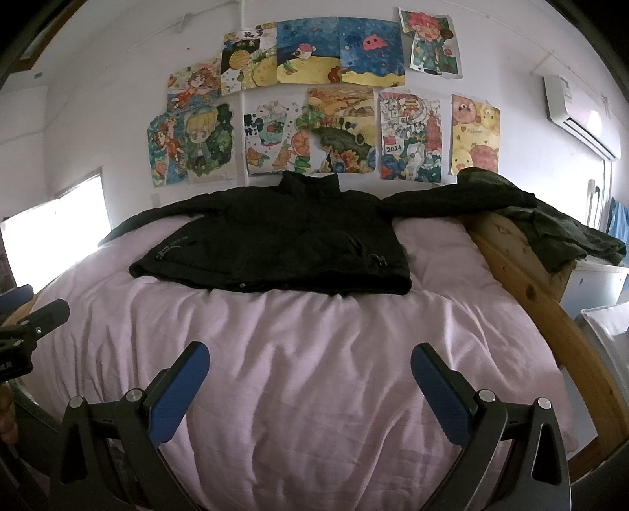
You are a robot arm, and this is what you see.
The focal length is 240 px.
Q: nearer the camera? the spot at column 144, row 339 or the spot at column 256, row 427
A: the spot at column 144, row 339 B: the spot at column 256, row 427
A: B: the spot at column 256, row 427
Q: Camera distance of the spot at column 400, row 181?
A: 125.7 cm B: 87.8 cm C: 179.9 cm
A: B: 87.8 cm
Q: I'd like to know the distance between the spot at column 256, row 427 and the spot at column 144, row 339.
A: 16.8 cm B: 33.8 cm C: 8.3 cm
A: A: 16.8 cm
Q: What's the depth to the spot at column 447, row 258?
A: 41.7 cm B: 25.5 cm C: 9.6 cm D: 15.6 cm
A: A: 41.7 cm
